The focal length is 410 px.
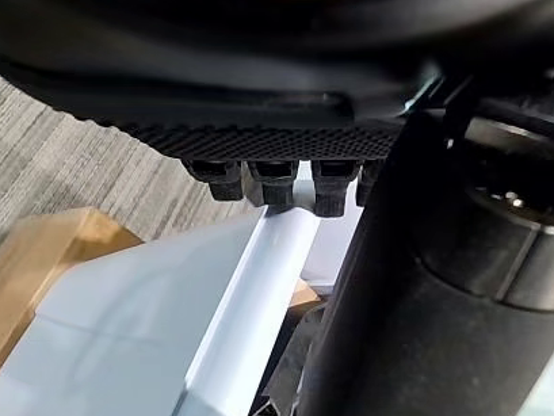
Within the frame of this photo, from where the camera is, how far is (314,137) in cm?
7.8

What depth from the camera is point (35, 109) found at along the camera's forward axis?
0.56m

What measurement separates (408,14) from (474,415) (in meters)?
0.06

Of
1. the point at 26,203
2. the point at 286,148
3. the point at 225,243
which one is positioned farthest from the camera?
the point at 26,203

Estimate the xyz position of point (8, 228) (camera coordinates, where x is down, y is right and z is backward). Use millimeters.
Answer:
(27, -321, -526)

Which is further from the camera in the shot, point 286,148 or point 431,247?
point 286,148

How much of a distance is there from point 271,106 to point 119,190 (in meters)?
0.61

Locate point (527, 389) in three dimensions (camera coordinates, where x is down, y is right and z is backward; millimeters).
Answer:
(31, 43, -65)

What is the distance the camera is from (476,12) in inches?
1.93

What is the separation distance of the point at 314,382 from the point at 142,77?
65mm

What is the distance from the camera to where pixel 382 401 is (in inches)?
2.76

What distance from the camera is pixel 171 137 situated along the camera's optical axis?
0.08 m

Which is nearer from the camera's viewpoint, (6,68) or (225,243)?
(6,68)

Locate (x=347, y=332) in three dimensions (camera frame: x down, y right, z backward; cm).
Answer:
(2.3, 1.3, -7.4)

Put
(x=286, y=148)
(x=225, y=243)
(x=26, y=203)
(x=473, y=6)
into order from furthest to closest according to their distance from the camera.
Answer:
(x=26, y=203), (x=225, y=243), (x=286, y=148), (x=473, y=6)

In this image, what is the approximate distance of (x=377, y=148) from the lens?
8.1 centimetres

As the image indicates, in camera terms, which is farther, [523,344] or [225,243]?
[225,243]

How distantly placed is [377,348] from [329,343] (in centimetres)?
1.3

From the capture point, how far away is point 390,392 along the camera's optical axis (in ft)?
0.23

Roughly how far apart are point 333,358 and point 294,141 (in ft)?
0.14

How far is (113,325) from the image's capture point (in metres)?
0.26

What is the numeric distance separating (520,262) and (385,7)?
0.04 m

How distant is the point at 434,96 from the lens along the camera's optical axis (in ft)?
0.20
